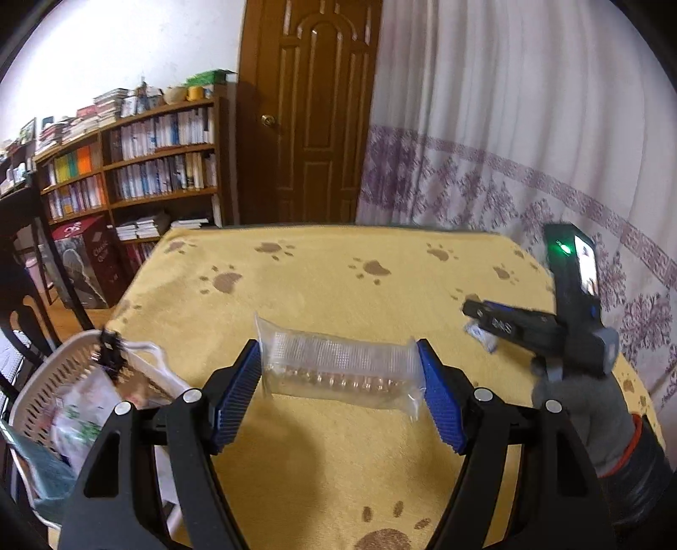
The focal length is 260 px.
### Measure how far the surface at x=252, y=433 and the yellow paw-print blanket at pixel x=322, y=288 are from each other.
(a) 30.2cm
(b) 20.9cm
(b)

### Measure how far the surface at x=152, y=134 and the surface at x=162, y=361 are from each other.
(a) 157.2cm
(b) 1165.5cm
(c) 597.8cm
(d) 306.6cm
(a)

### Measure how far the surface at x=249, y=367 and the surface at x=172, y=351 are from each other.
(a) 19.8cm
(b) 10.2cm
(a)

### Measure how far the surface at x=205, y=177 and the surface at x=476, y=337 are from each other.
(a) 263.8cm
(b) 149.2cm
(b)

### Give me the range from the camera to the yellow paw-print blanket at pixel x=322, y=288.
(a) 34.7cm
(b) 69.0cm
(c) 137.4cm
(a)

